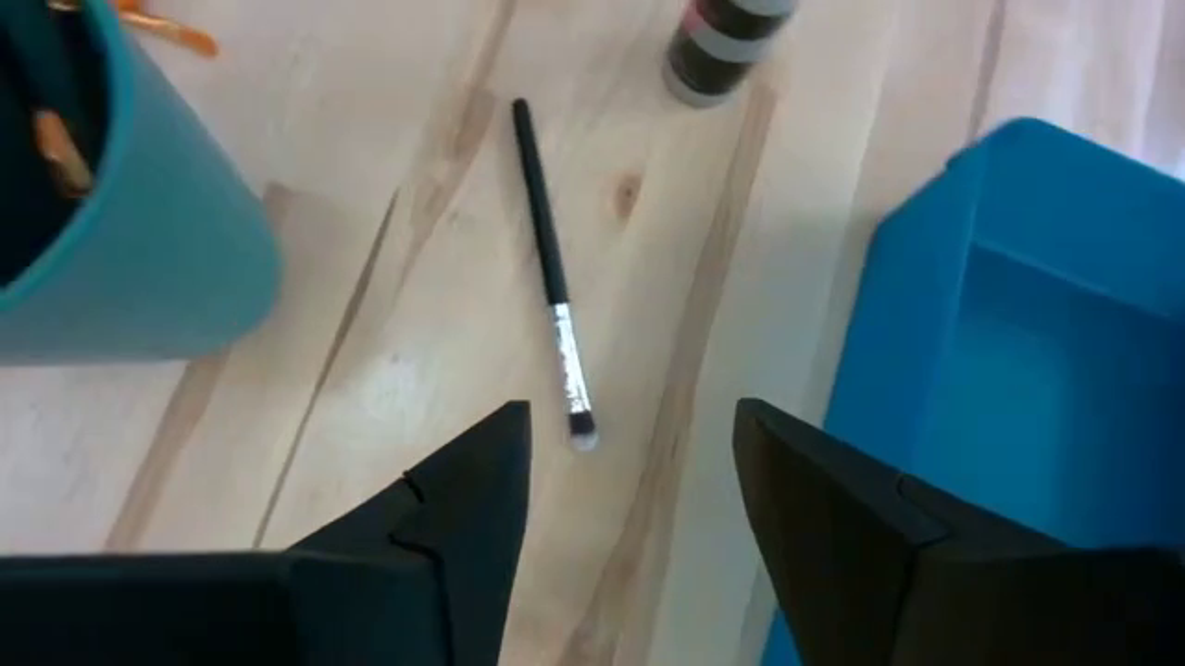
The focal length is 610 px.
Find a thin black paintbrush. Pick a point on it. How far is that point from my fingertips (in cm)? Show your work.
Where the fingertips would meet: pixel (647, 433), depth ≈ 10.9 cm
Thin black paintbrush: pixel (582, 424), depth ≈ 22.1 cm
Forward = object depth - fingertip depth = 22.1 - 10.9 = 11.2 cm
Right of the fingertips ≈ -1.3 cm
Down from the fingertips ≈ 1.6 cm
Straight-line distance = √(forward² + right² + down²) = √(11.2² + (-1.3)² + 1.6²) = 11.4 cm
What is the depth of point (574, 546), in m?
0.22
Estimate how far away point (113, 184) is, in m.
0.10
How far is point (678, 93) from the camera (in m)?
0.25
